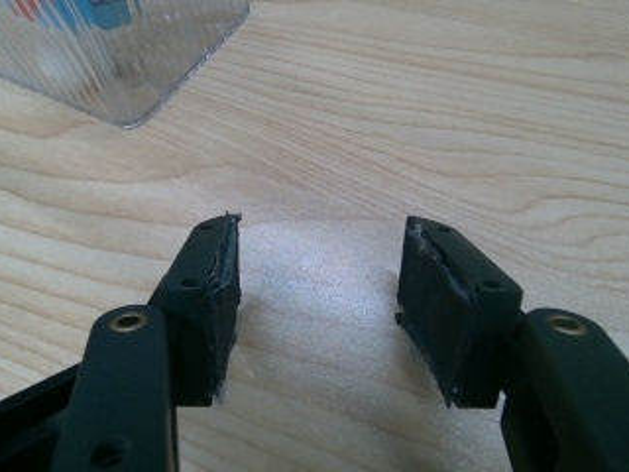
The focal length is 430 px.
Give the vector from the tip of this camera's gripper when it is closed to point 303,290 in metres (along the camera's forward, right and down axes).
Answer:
(0.000, -0.004, 0.006)

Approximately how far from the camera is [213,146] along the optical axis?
0.140m

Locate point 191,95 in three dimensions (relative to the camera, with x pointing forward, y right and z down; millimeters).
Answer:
(153, -45, -51)

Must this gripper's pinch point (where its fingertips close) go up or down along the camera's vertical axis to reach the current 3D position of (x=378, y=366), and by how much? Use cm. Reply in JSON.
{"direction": "down", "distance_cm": 2.3}

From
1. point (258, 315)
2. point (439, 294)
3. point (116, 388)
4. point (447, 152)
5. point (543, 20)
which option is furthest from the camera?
point (543, 20)

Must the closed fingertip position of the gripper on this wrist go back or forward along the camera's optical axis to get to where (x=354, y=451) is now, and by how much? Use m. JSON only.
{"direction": "back", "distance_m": 0.019}

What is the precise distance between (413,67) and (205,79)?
0.077 m

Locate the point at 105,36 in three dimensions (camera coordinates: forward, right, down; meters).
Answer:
(0.119, -0.061, -0.058)

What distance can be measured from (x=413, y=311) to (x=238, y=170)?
2.72 inches

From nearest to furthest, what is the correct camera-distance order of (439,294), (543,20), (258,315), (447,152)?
(439,294) < (258,315) < (447,152) < (543,20)

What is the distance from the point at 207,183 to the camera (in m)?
0.132

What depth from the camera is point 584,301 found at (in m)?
0.110

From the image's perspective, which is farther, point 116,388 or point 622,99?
point 622,99

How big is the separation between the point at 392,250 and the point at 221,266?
53 mm

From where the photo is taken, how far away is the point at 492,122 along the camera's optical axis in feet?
0.466

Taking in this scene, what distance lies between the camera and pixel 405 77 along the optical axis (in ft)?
0.505

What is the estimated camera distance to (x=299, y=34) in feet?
0.554

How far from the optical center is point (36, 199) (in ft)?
0.428

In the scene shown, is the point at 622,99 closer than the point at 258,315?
No

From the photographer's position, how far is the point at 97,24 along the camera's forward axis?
0.115 meters

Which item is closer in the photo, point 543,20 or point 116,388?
point 116,388

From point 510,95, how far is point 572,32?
0.144 ft

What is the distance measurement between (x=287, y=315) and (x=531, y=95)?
0.111 m

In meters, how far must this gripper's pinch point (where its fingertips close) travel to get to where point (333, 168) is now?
0.037

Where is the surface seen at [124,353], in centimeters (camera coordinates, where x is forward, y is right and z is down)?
(5.9, -2.7, 1.7)

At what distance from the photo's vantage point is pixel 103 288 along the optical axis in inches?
4.49

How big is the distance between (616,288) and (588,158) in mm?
43
